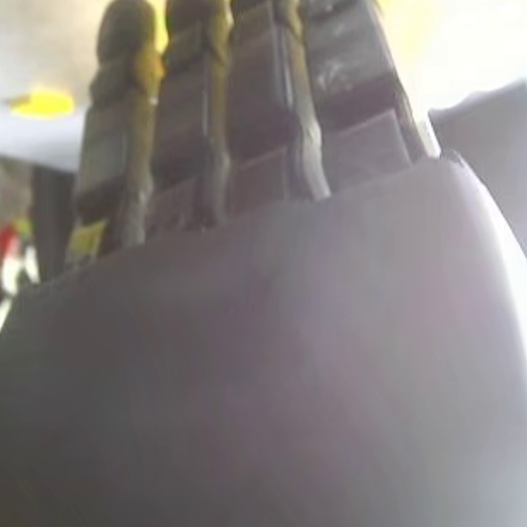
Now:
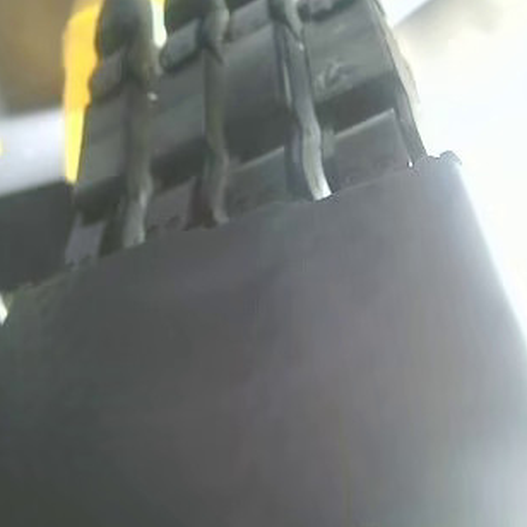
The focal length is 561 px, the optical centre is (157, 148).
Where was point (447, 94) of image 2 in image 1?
out of view
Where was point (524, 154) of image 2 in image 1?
out of view
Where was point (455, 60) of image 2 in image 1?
out of view
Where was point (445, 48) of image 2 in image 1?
out of view
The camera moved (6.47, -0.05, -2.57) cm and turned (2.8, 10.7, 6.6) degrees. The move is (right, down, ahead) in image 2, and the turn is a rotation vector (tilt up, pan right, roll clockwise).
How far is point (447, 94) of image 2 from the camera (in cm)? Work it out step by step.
Same point in image 1: out of view, so can't triangulate
Depth by eye ≈ 49.9 cm
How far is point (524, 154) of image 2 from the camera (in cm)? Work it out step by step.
Same point in image 1: out of view, so can't triangulate
Depth by eye ≈ 45.0 cm
